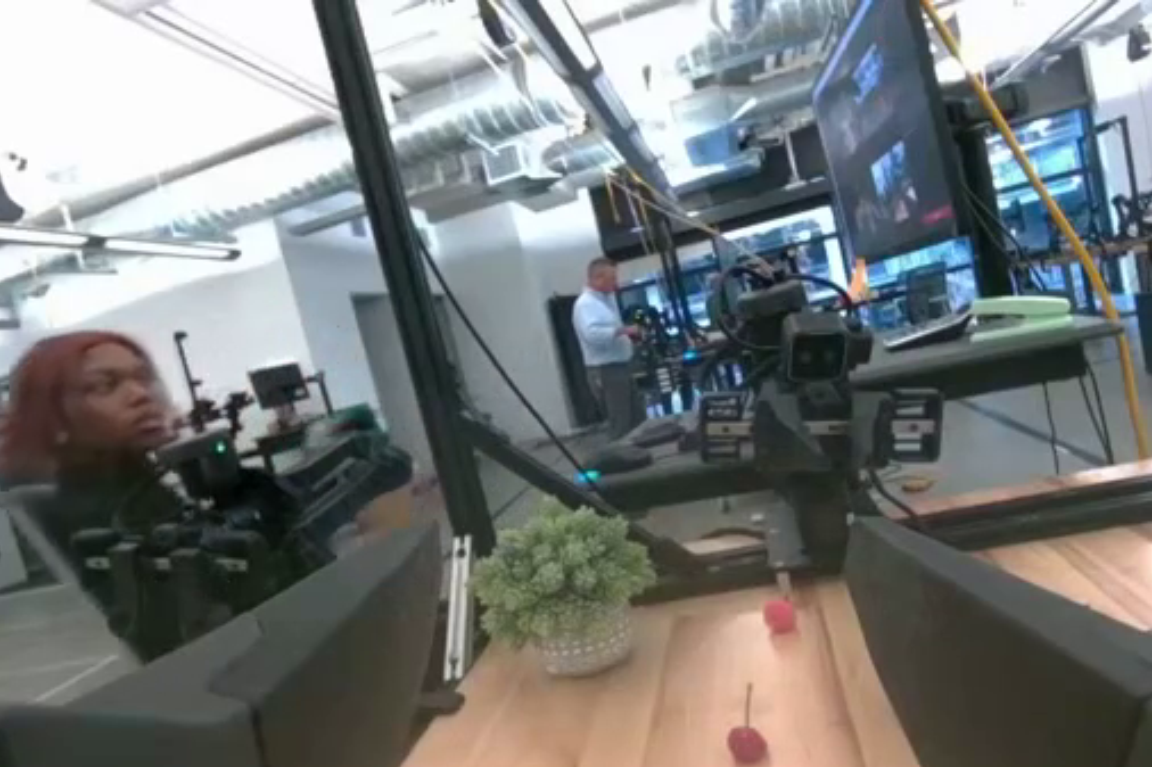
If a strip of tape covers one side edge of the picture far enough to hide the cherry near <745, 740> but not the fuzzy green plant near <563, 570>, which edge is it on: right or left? Right
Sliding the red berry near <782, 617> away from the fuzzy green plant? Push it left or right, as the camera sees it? Right
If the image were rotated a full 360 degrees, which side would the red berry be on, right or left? Right
